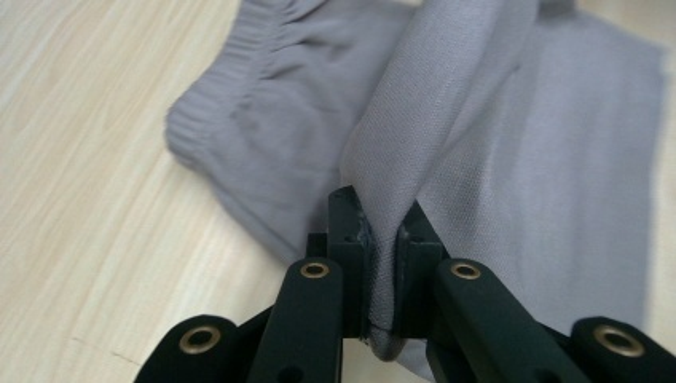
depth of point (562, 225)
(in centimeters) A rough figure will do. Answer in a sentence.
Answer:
The depth of point (562, 225) is 18 cm.
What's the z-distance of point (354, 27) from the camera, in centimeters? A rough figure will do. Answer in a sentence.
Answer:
The distance between the lens and point (354, 27) is 23 cm.
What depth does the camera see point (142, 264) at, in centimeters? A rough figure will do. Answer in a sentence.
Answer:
Along the camera's viewing axis, point (142, 264) is 21 cm out.
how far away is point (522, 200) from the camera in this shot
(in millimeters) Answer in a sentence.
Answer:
Point (522, 200) is at a depth of 184 mm.
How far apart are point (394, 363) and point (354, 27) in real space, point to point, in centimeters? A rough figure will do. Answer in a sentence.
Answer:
A string stretched from point (394, 363) to point (354, 27) would measure 20 cm.
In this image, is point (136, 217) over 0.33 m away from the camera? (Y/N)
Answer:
N
